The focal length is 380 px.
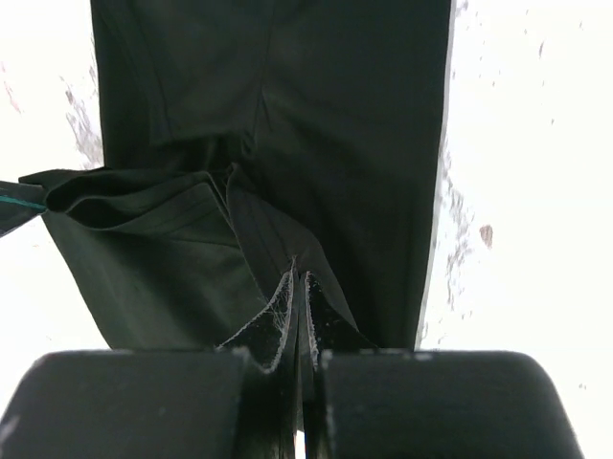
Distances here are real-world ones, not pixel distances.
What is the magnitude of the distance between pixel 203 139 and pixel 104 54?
0.314 ft

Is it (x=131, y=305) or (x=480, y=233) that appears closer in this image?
(x=480, y=233)

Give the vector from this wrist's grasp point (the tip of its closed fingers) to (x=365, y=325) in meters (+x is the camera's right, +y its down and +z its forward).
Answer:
(0.038, 0.036, 0.074)

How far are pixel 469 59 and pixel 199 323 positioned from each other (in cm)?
22.1

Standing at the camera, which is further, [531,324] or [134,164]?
[134,164]

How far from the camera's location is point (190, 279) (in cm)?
24.7

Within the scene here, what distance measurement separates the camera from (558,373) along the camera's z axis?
199mm

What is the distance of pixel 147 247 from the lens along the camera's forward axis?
247mm

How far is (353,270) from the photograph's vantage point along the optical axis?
21.7 cm

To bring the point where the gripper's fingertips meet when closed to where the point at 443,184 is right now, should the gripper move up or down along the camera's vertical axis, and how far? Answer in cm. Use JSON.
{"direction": "up", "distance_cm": 4.5}

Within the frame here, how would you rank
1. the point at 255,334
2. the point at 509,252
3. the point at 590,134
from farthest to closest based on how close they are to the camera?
the point at 509,252
the point at 590,134
the point at 255,334

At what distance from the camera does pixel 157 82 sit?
0.24 meters

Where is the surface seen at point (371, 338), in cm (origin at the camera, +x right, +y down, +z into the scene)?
(4.0, 6.5, 22.3)

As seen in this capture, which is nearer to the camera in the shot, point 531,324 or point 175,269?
point 531,324

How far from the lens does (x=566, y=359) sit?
0.20m

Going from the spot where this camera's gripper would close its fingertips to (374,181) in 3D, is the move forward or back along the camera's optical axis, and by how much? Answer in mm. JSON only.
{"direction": "forward", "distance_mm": 55}

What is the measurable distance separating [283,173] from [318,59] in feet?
0.21

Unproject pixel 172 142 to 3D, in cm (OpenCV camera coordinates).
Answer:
(-8.7, -5.8, 24.5)

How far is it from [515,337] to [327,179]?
0.14 m

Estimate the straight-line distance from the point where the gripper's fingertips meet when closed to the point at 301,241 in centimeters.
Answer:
5.6

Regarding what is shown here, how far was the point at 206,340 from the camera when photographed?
0.25m

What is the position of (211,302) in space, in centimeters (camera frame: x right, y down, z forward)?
(-6.1, 4.8, 24.6)

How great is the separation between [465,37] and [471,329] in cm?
15.3

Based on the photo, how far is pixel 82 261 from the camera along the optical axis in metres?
0.27

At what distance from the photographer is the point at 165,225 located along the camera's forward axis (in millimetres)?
236

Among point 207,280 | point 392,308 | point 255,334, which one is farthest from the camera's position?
point 207,280

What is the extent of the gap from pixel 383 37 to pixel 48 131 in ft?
0.86
